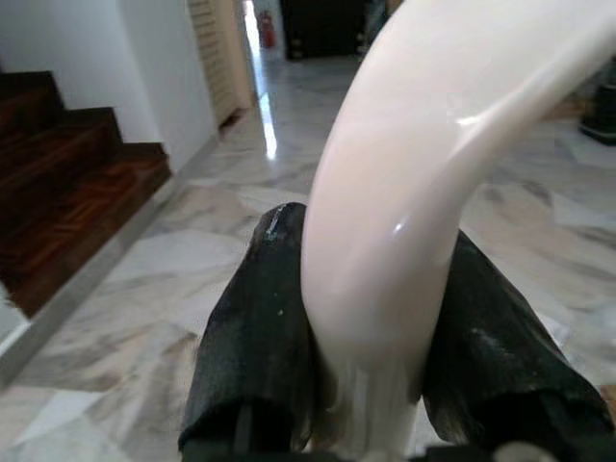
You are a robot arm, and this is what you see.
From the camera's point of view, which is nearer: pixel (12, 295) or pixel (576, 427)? pixel (576, 427)
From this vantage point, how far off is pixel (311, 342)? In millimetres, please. 60 millimetres
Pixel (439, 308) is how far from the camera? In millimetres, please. 61 millimetres
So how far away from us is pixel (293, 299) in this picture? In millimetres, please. 59 millimetres
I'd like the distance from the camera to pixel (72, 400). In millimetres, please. 921 millimetres
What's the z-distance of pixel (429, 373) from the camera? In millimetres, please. 64 millimetres
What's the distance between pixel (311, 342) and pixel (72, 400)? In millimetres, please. 1105 millimetres
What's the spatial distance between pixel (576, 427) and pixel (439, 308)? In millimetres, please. 33 millimetres
